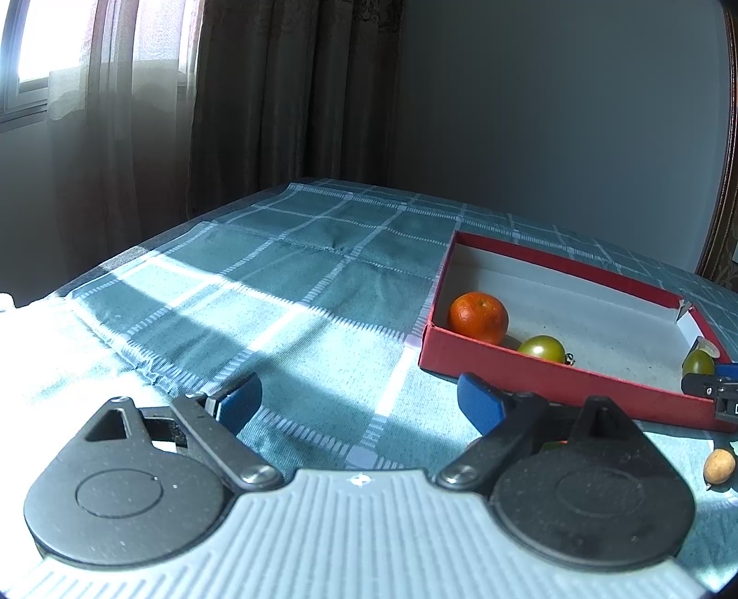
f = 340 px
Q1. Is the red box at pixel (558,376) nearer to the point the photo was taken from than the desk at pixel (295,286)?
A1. yep

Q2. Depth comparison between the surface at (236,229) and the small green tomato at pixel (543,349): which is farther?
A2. the surface at (236,229)

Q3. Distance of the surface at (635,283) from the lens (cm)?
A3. around 30 cm

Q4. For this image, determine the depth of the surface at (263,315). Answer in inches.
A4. around 10 in

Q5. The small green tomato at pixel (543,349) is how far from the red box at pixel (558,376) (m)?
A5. around 0.02 m

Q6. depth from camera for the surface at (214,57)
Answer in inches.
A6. around 24 in

